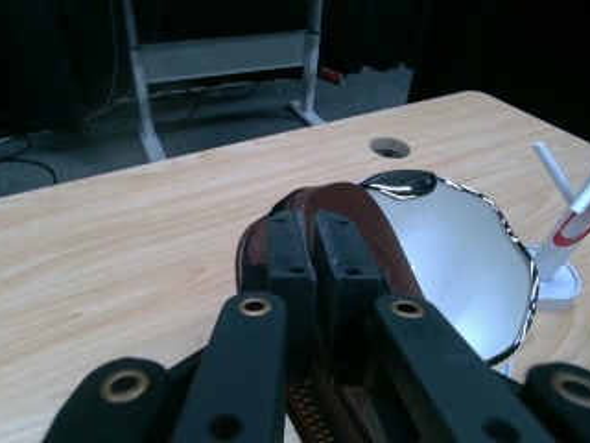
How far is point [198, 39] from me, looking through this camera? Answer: Around 5.1 ft
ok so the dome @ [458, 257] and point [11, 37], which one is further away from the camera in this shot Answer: Point [11, 37]
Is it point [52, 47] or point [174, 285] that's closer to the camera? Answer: Point [174, 285]
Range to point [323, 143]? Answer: Around 1.6 ft
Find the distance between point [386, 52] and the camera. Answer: Around 8.2 ft
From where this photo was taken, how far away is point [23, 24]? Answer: Around 4.0 ft
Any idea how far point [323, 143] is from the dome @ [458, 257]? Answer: Around 0.9 ft
